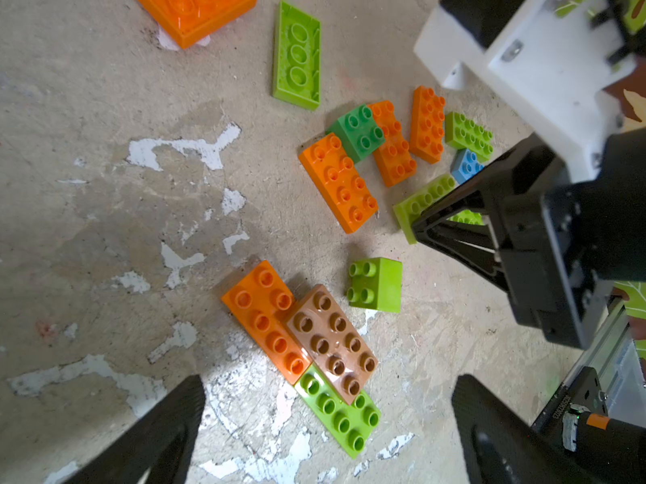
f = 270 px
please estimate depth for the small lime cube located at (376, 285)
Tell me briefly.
17 cm.
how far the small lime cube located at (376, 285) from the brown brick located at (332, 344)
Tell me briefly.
4 cm or so.
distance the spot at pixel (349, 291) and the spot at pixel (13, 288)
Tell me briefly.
~17 cm
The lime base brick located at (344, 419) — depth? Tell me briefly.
The depth is 17 cm.
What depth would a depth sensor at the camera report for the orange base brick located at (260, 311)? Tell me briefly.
15 cm from the camera.
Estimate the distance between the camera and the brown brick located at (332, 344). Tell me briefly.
It's 16 cm away.
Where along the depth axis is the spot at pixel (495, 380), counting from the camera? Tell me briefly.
It's roughly 27 cm from the lens.
